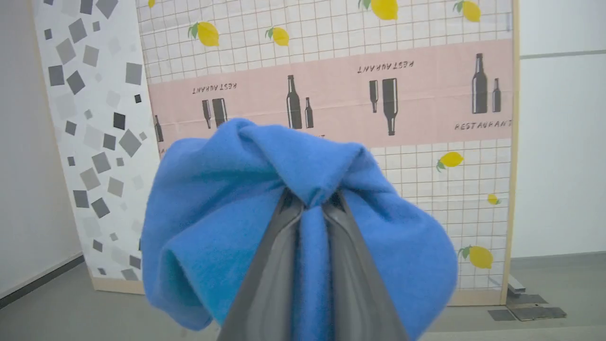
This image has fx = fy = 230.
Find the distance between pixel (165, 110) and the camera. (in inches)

31.7 inches

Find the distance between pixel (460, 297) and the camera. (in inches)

29.8 inches

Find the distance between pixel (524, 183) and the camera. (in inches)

32.2 inches

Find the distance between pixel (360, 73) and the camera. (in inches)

27.3 inches

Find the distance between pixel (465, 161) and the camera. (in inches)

27.1 inches

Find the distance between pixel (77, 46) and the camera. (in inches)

31.3 inches

